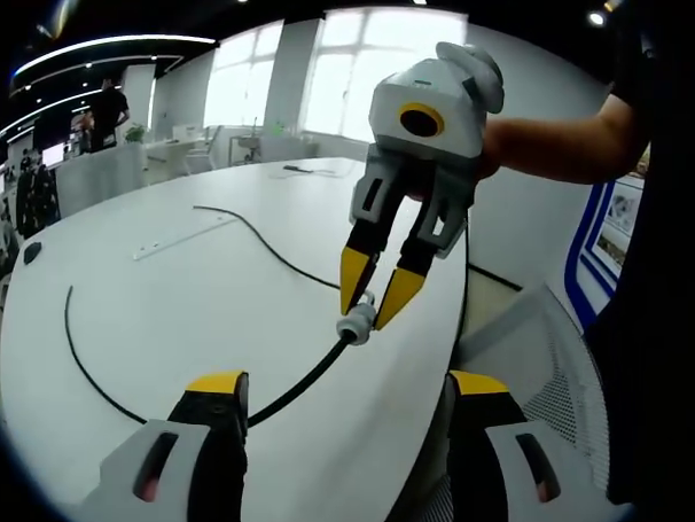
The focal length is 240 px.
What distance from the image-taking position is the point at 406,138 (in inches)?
5.57

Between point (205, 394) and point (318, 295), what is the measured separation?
1.056ft

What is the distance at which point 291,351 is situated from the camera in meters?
0.29

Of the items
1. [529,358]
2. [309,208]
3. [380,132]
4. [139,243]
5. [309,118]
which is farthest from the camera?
[309,118]

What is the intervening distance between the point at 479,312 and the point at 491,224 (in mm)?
910

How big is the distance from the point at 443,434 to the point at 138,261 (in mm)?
595

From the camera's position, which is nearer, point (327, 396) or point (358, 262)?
point (358, 262)

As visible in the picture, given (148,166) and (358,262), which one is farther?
(148,166)

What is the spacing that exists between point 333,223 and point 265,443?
569mm

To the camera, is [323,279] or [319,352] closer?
[319,352]

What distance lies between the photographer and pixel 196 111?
3508mm

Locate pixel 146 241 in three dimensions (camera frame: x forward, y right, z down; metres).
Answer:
(0.419, -0.465, -0.049)

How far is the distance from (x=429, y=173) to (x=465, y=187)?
0.098 ft

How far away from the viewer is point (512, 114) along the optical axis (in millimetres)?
1566

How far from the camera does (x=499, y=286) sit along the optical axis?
218.0cm

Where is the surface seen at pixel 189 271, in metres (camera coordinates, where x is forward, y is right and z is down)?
(0.375, -0.286, 0.017)

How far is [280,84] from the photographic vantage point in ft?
8.49

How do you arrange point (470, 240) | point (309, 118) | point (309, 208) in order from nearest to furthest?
point (309, 208)
point (470, 240)
point (309, 118)

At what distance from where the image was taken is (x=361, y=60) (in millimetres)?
2073

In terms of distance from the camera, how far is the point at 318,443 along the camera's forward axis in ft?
0.63

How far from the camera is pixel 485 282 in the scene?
218.0cm

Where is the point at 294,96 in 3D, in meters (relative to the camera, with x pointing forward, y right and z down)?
(2.584, -0.687, -2.134)

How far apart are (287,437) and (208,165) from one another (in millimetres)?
2955
